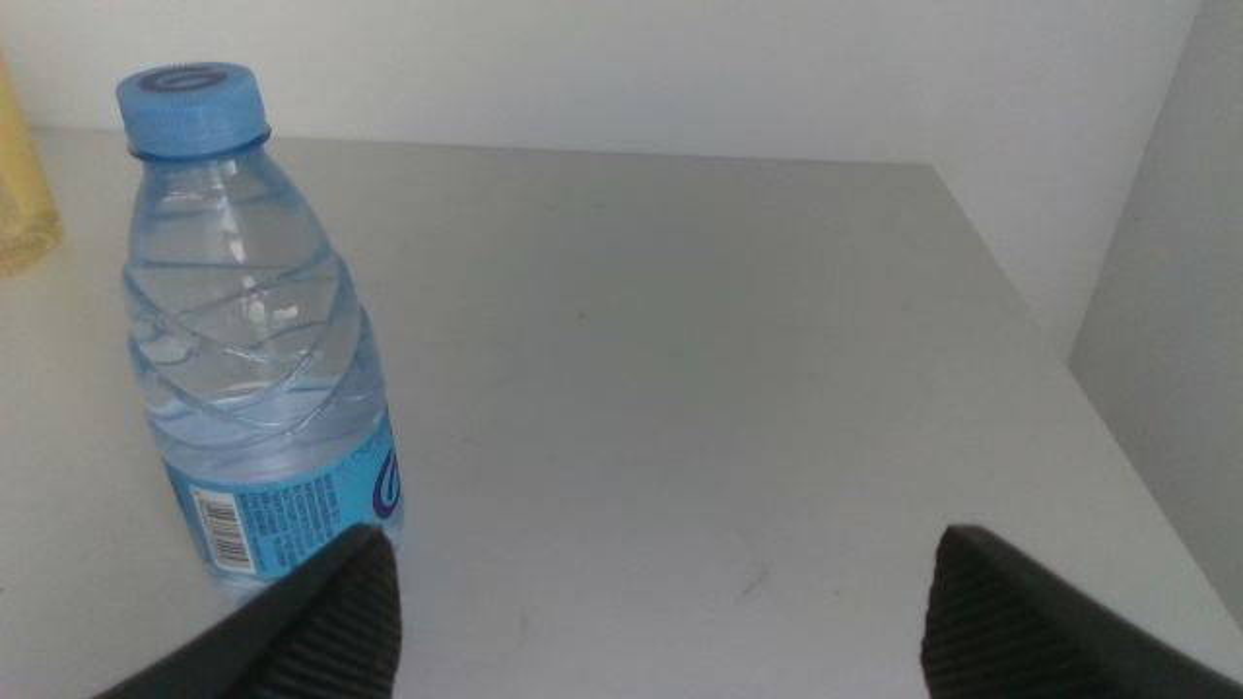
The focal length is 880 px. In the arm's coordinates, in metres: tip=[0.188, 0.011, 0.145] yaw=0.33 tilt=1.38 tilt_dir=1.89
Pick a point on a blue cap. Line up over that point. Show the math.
Blue cap: pixel (191, 105)
Spot straight below the gripper: below the image
Error right in the image ≈ -0.106 m
Error up in the image ≈ 0.116 m
Image right, in the arm's axes = (cos(yaw), sin(yaw)) = (cos(0.33), sin(0.33)) = (0.946, 0.324)
Image up, in the arm's axes = (-sin(yaw), cos(yaw)) = (-0.324, 0.946)
Move = error right × image right + error up × image up = -0.106 × (0.946, 0.324) + 0.116 × (-0.324, 0.946) = (-0.138, 0.075) m
Goal = tip + move = (0.188, 0.011) + (-0.138, 0.075) = (0.050, 0.086) m
Length of the move = √((-0.138)² + 0.075²) = 0.157 m
Lined up already (within 0.02 m)? 0.157 ≥ 0.02, so no
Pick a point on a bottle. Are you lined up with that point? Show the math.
Bottle: pixel (253, 342)
Spot straight below the gripper: below the image
Error right in the image ≈ -0.100 m
Error up in the image ≈ 0.107 m
Image right, in the arm's axes = (cos(yaw), sin(yaw)) = (cos(0.33), sin(0.33)) = (0.946, 0.324)
Image up, in the arm's axes = (-sin(yaw), cos(yaw)) = (-0.324, 0.946)
Move = error right × image right + error up × image up = -0.100 × (0.946, 0.324) + 0.107 × (-0.324, 0.946) = (-0.129, 0.069) m
Goal = tip + move = (0.188, 0.011) + (-0.129, 0.069) = (0.059, 0.080) m
Length of the move = √((-0.129)² + 0.069²) = 0.146 m
Lined up (within 0.02 m)? 0.146 ≥ 0.02, so no
